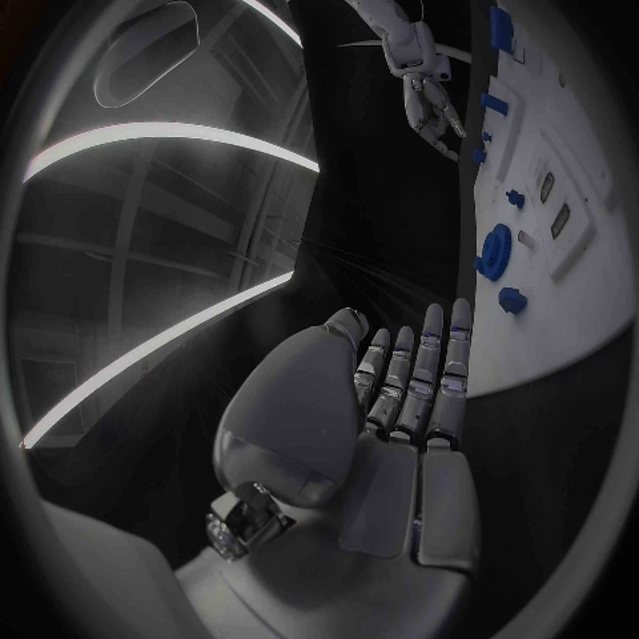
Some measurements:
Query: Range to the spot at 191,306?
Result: 6.0 ft
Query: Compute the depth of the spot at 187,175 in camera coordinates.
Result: 4.3 ft
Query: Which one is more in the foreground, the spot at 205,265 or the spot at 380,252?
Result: the spot at 380,252
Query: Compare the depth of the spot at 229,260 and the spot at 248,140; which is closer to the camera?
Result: the spot at 248,140
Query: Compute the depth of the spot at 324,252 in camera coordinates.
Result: 4.8 ft
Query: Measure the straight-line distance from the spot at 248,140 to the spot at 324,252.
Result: 3.2 ft
